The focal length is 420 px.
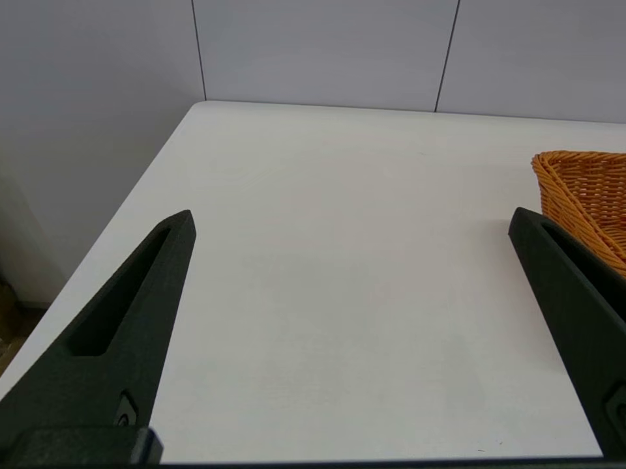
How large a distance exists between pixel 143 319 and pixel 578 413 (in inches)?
13.25

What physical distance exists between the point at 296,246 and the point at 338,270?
53 millimetres

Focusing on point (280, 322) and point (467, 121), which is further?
point (467, 121)

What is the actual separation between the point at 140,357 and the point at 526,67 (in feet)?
2.443

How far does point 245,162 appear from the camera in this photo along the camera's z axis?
0.559m

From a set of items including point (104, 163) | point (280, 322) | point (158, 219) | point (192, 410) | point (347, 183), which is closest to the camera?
point (192, 410)

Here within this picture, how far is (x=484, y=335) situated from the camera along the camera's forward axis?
35.4 centimetres

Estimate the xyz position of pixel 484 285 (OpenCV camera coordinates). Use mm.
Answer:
(166, 50, 400)

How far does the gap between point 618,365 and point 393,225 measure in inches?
15.43

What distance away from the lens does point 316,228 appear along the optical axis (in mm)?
457

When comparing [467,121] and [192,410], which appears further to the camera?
[467,121]

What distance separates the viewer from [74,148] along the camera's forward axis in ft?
2.662

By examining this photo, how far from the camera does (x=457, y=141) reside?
2.072 feet

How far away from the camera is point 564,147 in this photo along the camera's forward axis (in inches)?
24.81

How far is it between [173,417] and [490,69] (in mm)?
659

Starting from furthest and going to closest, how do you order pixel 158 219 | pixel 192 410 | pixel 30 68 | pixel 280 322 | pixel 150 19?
pixel 30 68
pixel 150 19
pixel 158 219
pixel 280 322
pixel 192 410

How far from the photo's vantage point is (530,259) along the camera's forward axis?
112 mm

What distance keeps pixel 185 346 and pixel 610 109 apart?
764 millimetres

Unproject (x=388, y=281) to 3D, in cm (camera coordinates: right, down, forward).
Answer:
(7.2, 4.5, 39.9)

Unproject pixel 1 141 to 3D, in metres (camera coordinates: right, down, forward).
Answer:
(-0.593, -0.178, 0.819)

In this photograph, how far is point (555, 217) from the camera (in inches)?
15.19

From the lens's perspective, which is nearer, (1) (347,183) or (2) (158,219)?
(2) (158,219)

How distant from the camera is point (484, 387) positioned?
315mm
